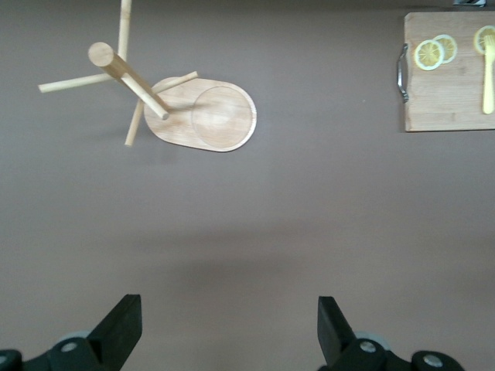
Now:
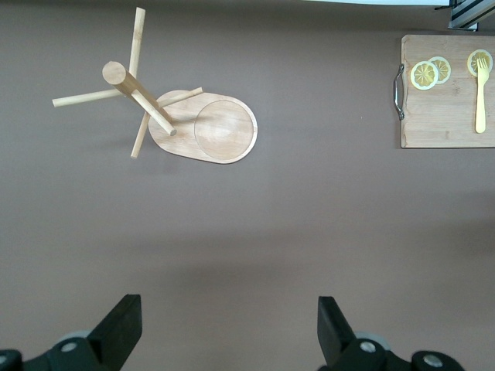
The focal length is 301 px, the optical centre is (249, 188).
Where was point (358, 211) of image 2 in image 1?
[362, 197]
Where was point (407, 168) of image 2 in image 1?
[412, 153]
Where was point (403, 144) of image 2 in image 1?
[407, 128]
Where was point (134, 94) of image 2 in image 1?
[124, 78]
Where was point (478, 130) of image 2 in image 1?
[486, 111]
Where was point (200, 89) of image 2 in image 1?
[195, 73]
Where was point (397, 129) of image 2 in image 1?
[401, 112]
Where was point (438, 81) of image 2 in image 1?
[444, 61]
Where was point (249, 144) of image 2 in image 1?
[248, 131]
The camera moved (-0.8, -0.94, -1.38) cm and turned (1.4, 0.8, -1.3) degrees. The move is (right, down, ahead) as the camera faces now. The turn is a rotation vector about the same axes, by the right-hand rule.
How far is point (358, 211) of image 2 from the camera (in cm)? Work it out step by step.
Match in image 1: (362, 197)
Lens distortion: small
Without the rotation = (362, 197) rotated by (-1.4, -0.8, 1.3) degrees = (357, 207)
Shift in y = 207 - 211 = -4 px, too small to triangulate
Depth by eye ~ 65.2 cm
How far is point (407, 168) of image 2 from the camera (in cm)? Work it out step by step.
Match in image 1: (412, 153)
Lens distortion: small
Without the rotation = (412, 153) rotated by (-1.4, -0.8, 1.3) degrees = (407, 164)
Shift in y = 164 - 168 = -4 px, too small to triangulate
Depth by eye ~ 65.6 cm
